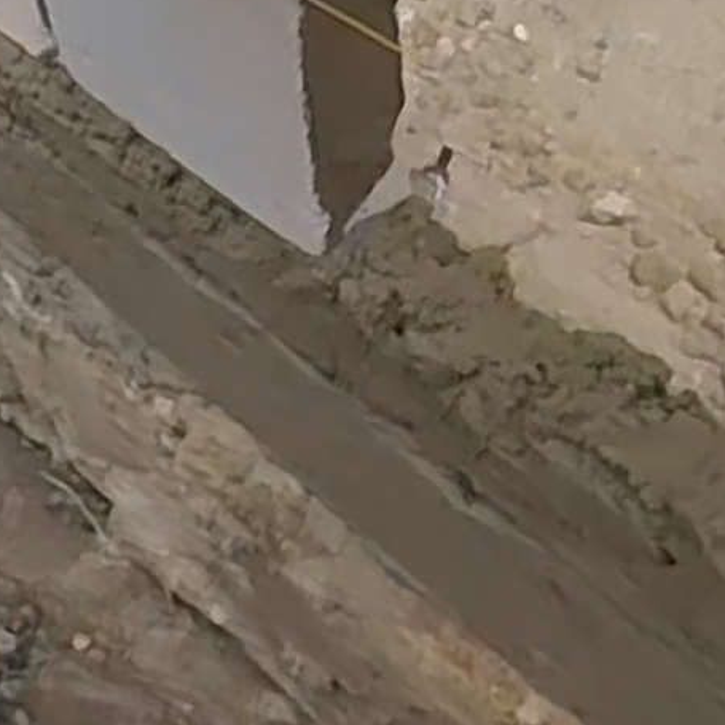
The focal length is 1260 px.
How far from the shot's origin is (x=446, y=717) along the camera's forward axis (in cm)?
78.5

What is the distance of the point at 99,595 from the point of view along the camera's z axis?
133.6cm

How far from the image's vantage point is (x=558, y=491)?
62.2 centimetres

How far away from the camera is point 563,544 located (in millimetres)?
642

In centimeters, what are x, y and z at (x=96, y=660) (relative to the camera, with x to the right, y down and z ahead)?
(-27.2, 30.3, 129.2)

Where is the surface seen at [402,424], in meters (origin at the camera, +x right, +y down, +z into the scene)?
(0.022, 0.035, 0.712)

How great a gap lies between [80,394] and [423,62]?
1.348 ft

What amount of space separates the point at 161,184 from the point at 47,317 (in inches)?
12.00

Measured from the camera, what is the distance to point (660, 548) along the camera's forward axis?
0.580 m

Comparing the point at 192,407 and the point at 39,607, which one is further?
the point at 39,607

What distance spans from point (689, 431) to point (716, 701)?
13.1 cm

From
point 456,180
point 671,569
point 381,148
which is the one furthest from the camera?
point 456,180

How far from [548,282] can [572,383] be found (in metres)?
0.119

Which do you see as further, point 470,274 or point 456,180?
point 456,180

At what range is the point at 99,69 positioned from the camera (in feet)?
2.606

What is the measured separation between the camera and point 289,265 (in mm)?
723

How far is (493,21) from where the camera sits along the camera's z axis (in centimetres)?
86.3

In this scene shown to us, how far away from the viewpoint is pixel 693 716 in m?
0.656

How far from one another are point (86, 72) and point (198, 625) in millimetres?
677

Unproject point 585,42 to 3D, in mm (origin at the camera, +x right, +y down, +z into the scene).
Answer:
(152, -218, 851)

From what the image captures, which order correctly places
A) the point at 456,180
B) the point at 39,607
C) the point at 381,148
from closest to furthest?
the point at 381,148
the point at 456,180
the point at 39,607

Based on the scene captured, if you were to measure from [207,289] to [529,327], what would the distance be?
243 millimetres

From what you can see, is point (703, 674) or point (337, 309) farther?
point (337, 309)
